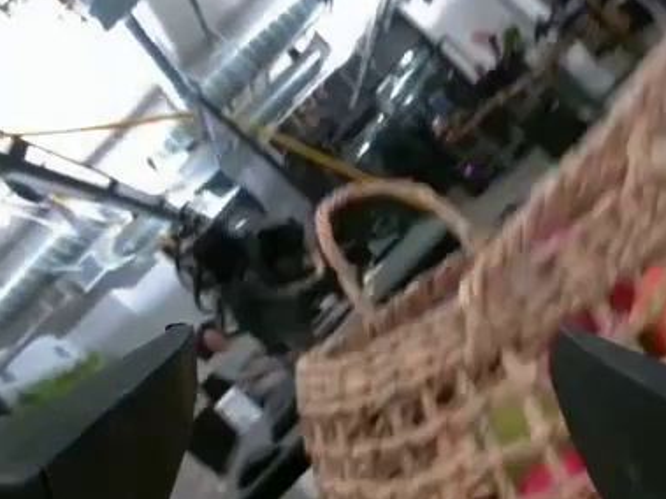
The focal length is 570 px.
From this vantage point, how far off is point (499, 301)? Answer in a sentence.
Along the camera's viewing axis, point (499, 301) is 0.244 meters out.

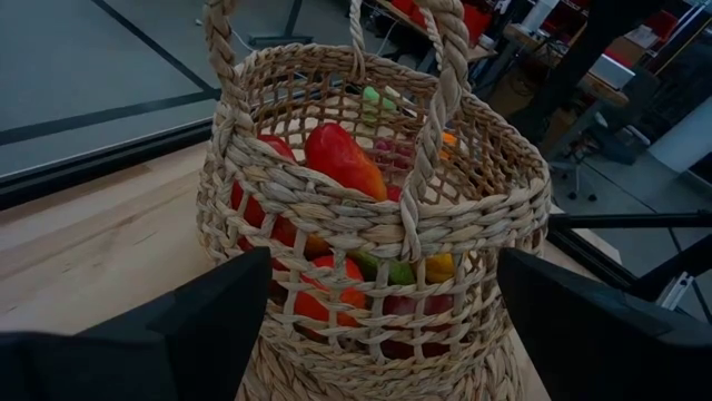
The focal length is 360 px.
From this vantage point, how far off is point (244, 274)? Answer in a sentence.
Along the camera's viewing axis, point (244, 274) is 0.086 meters out.

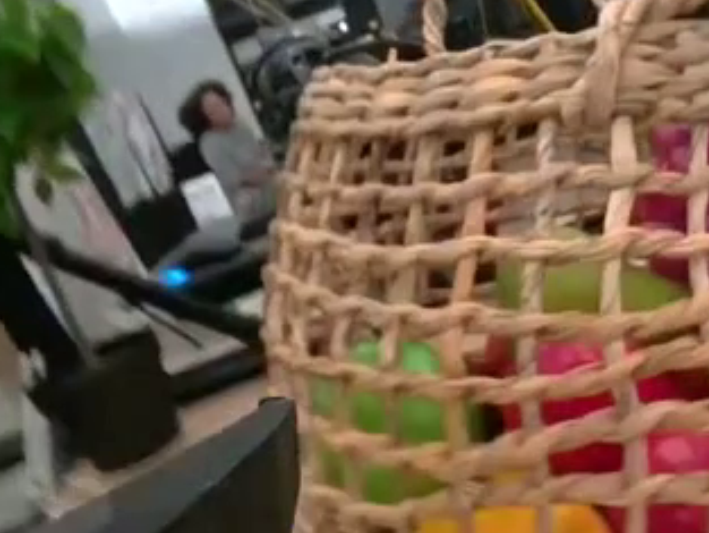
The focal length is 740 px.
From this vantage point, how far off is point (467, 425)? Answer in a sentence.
Along the camera's viewing axis, point (467, 425) is 0.202 meters out.

